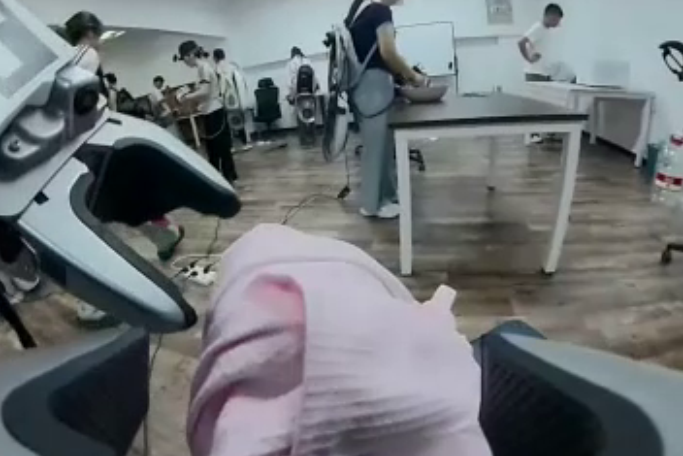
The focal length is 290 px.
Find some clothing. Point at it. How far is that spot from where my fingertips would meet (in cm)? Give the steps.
Where the fingertips would meet: at (290, 331), depth ≈ 10.7 cm
Clothing: at (373, 97), depth ≈ 171.1 cm
Ahead = object depth - fingertip depth = 171.1 - 10.7 = 160.4 cm
Right of the fingertips ≈ 40.4 cm
Down from the fingertips ≈ -63.6 cm
Total distance = √(ahead² + right² + down²) = √(160.4² + 40.4² + (-63.6)²) = 177.2 cm
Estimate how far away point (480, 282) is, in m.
1.19
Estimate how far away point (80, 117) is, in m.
0.14
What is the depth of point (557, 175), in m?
2.07
